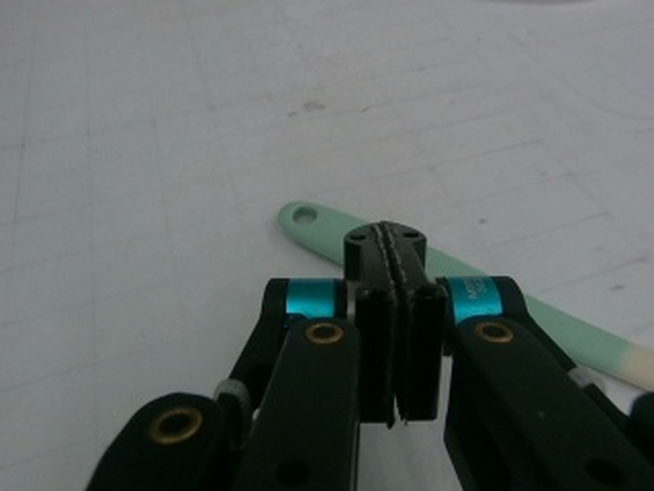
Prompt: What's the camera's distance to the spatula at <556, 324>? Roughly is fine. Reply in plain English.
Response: The camera sees the spatula at <556, 324> at a depth of 5in.

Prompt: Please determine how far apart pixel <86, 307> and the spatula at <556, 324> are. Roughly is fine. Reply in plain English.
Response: The Euclidean distance from pixel <86, 307> to the spatula at <556, 324> measures 5in.

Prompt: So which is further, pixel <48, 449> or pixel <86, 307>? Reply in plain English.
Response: Of pixel <48, 449> and pixel <86, 307>, the one sitting further away is pixel <86, 307>.

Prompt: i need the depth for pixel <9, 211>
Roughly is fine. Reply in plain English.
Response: From where the picture was taken, pixel <9, 211> is about 6in away.

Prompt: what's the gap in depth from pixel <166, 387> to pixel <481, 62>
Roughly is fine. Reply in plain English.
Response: From the camera, pixel <481, 62> is more distant than pixel <166, 387> by 4in.

